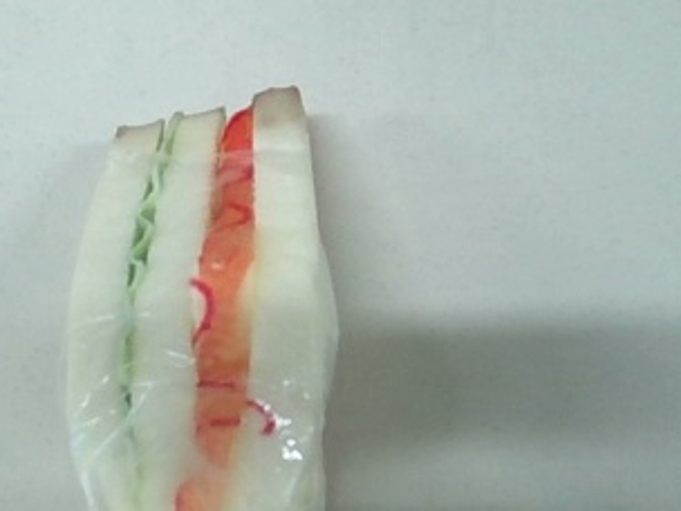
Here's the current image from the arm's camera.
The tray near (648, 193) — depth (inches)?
About 9.1 in from the camera.
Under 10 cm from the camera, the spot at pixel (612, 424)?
no
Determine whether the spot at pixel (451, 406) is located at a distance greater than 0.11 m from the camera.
yes
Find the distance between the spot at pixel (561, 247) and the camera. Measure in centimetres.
About 23.0 cm.
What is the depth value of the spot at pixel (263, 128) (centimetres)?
That's 18.7 cm.
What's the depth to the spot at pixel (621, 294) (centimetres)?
The camera is 23.1 cm from the spot at pixel (621, 294).
